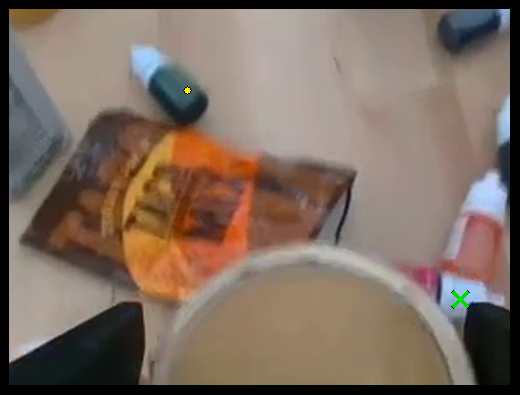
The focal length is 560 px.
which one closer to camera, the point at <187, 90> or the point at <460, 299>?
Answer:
Going with the point at <460, 299>.
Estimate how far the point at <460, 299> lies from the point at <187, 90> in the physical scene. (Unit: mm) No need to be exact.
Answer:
Best guess: 144 mm.
